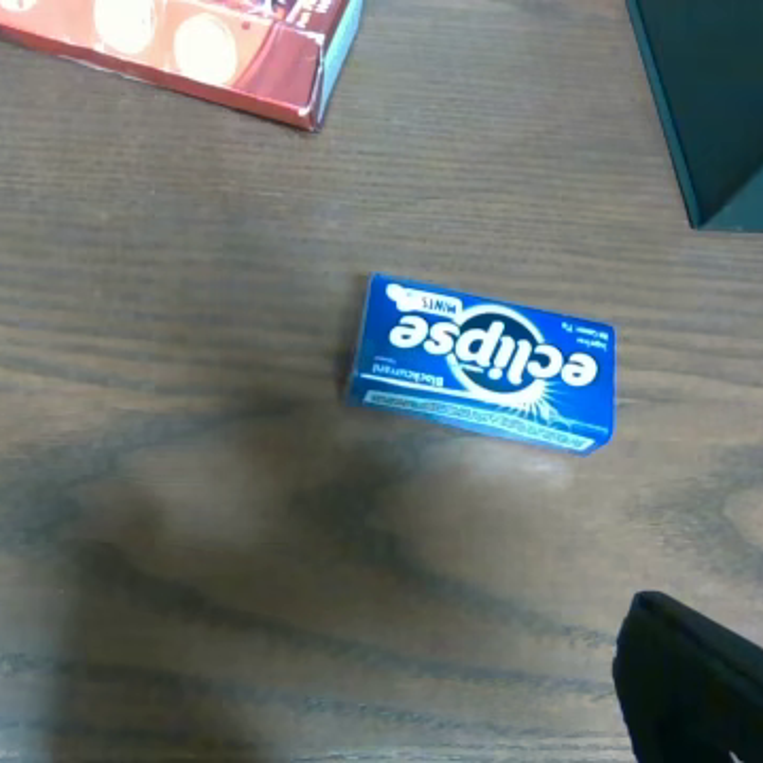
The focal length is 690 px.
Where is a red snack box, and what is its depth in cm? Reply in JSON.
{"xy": [251, 54], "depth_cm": 22.7}
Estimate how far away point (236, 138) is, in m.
0.253
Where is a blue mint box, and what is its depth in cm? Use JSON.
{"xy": [490, 367], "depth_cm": 19.8}
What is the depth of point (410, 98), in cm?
26.8
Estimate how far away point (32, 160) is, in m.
0.242
